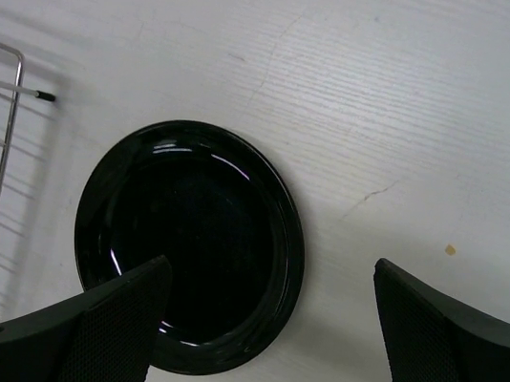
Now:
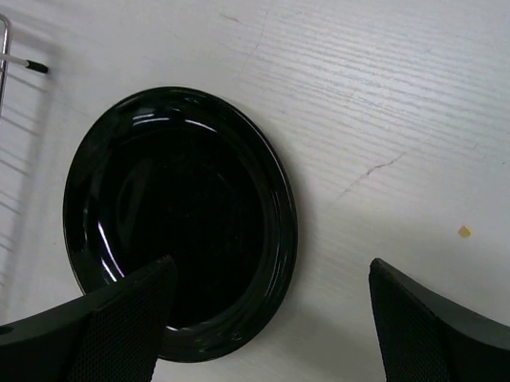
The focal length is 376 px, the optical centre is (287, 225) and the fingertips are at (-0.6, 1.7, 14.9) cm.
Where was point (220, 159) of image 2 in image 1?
[227, 186]
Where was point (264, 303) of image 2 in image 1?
[275, 317]
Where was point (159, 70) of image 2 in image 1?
[167, 102]
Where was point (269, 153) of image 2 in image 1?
[277, 180]
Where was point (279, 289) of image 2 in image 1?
[288, 304]
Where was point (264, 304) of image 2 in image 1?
[275, 318]
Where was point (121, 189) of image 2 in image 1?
[133, 214]
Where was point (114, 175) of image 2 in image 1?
[126, 201]
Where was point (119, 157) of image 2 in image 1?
[134, 183]
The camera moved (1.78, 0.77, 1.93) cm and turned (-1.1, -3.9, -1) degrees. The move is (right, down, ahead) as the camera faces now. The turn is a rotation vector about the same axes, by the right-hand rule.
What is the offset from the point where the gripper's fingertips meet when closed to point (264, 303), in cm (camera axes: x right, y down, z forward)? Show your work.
Match in image 1: (275, 317)
Lens distortion: small
With the camera's turn undone = (275, 317) rotated by (1.1, 3.9, 1) degrees = (299, 309)
Shift in x = 299 − 264 = 35 px
Pixels from centre = 299 − 287 = 12 px
Depth = (focal length × move right − pixels from centre × move ahead) / shift = (376 × 1.78 − 12 × 1.93) / 35 = (669.28 − 23.16) / 35 = 646.12 / 35 = 18.5 cm
Right of the camera = (x − centre x) × depth / focal length = (264 − 287) × 18.5 / 376 = -1.1 cm
Down from the camera = (y − centre y) × depth / focal length = (303 − 225) × 18.5 / 376 = 3.8 cm
Offset = (right, down, depth) − fingertips = (-1.1, 3.8, 18.5) − (-0.6, 1.7, 14.9) = (-0.5, 2.1, 3.6) cm
Between the fingers? no
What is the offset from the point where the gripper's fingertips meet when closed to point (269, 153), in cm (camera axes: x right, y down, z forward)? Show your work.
Match in image 1: (277, 180)
Lens distortion: small
With the camera's turn undone = (277, 180) rotated by (1.1, 3.9, 1) degrees = (303, 173)
Shift in x = 303 − 269 = 34 px
Pixels from centre = 303 − 287 = 16 px
Depth = (focal length × move right − pixels from centre × move ahead) / shift = (376 × 1.78 − 16 × 1.93) / 34 = (669.28 − 30.88) / 34 = 638.4 / 34 = 18.8 cm
Right of the camera = (x − centre x) × depth / focal length = (269 − 287) × 18.8 / 376 = -0.9 cm
Down from the camera = (y − centre y) × depth / focal length = (153 − 225) × 18.8 / 376 = -3.6 cm
Offset = (right, down, depth) − fingertips = (-0.9, -3.6, 18.8) − (-0.6, 1.7, 14.9) = (-0.3, -5.3, 3.9) cm
Between the fingers? no
